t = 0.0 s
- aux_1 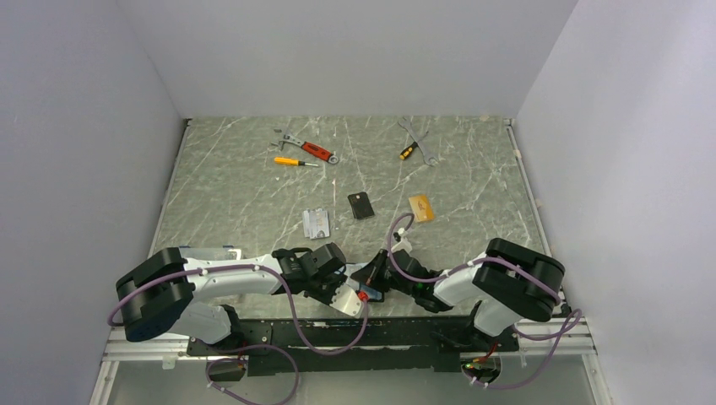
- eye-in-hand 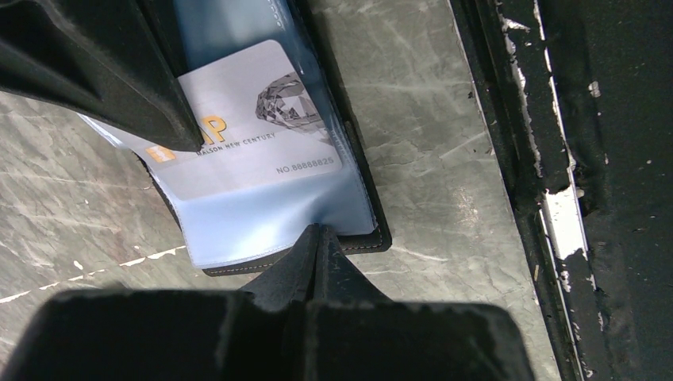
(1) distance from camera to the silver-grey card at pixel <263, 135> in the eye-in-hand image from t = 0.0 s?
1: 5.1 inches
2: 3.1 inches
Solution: 1: 5.1 inches
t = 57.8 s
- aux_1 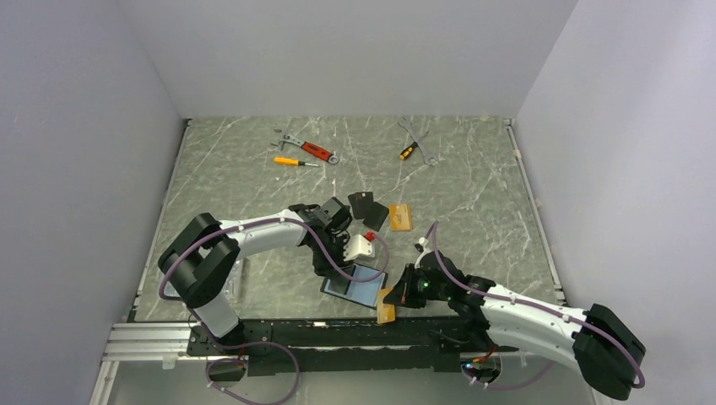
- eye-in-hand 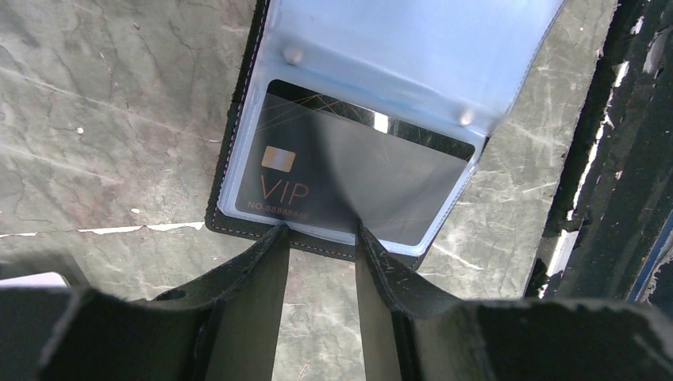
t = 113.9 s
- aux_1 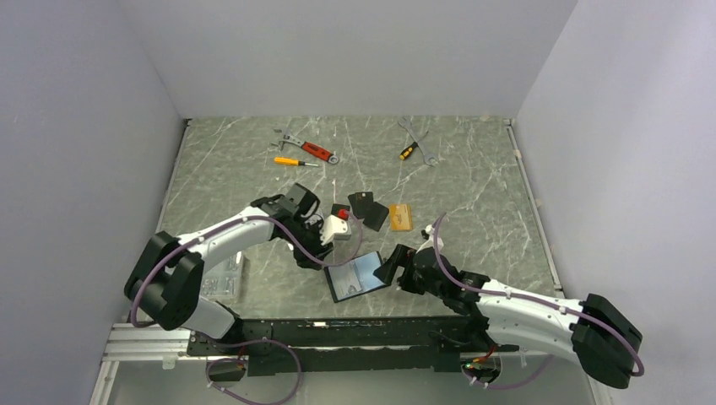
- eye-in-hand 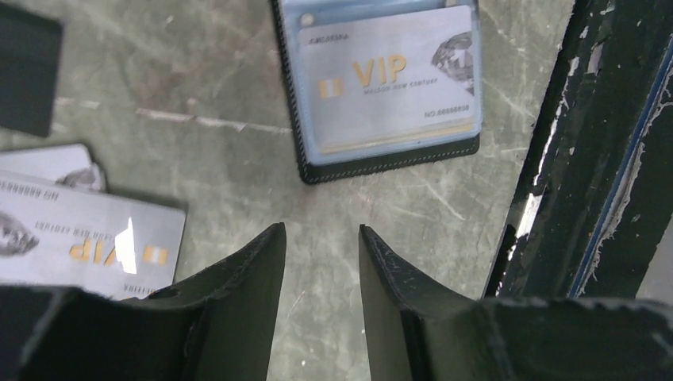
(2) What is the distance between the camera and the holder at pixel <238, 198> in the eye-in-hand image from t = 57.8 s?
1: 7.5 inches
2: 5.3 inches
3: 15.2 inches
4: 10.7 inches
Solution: 2: 5.3 inches
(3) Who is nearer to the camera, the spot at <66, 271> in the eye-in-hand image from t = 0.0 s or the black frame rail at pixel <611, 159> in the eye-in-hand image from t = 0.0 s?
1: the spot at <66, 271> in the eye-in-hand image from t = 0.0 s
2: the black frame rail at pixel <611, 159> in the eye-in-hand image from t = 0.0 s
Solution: 2: the black frame rail at pixel <611, 159> in the eye-in-hand image from t = 0.0 s
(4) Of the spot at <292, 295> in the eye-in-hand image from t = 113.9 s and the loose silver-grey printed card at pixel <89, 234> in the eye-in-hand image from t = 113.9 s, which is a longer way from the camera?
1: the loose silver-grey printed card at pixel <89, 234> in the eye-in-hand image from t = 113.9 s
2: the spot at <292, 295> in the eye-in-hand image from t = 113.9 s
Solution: 2: the spot at <292, 295> in the eye-in-hand image from t = 113.9 s
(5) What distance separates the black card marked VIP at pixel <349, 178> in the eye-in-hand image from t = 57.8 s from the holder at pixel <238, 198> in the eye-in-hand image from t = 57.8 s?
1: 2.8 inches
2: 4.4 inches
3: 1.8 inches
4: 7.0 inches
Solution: 3: 1.8 inches
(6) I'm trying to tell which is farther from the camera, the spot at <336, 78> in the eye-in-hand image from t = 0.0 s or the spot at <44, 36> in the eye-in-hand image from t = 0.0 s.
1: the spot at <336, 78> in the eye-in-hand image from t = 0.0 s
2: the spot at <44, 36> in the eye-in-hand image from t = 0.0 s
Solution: 1: the spot at <336, 78> in the eye-in-hand image from t = 0.0 s
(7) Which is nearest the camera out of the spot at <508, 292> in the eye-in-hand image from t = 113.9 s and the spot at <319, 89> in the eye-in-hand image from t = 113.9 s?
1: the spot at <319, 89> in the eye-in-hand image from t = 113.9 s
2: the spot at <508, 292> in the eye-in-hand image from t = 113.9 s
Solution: 1: the spot at <319, 89> in the eye-in-hand image from t = 113.9 s
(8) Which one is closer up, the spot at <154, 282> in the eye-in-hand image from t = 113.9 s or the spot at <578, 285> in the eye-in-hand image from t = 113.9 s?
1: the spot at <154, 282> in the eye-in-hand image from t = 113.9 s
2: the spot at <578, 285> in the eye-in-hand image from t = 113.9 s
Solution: 1: the spot at <154, 282> in the eye-in-hand image from t = 113.9 s
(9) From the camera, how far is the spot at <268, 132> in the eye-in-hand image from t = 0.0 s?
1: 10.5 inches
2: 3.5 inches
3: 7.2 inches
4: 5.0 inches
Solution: 4: 5.0 inches
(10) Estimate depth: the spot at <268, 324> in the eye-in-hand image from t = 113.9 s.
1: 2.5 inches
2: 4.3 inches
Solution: 2: 4.3 inches
